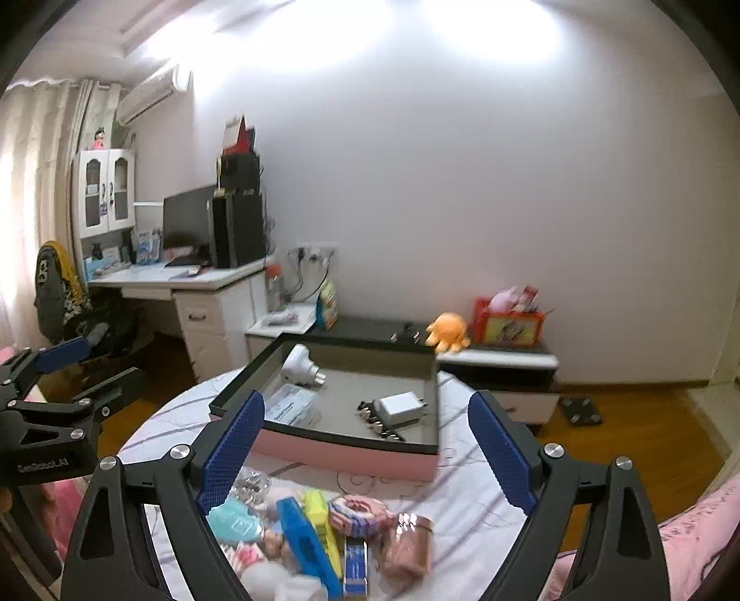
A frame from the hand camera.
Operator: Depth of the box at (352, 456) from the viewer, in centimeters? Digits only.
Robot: 27.8
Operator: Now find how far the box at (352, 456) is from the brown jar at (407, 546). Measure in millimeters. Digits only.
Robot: 121
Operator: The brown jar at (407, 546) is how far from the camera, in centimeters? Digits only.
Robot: 17.2
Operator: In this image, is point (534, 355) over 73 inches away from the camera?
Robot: no
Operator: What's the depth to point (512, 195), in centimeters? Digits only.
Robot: 117.1
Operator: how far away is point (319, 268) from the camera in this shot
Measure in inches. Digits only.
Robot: 58.8
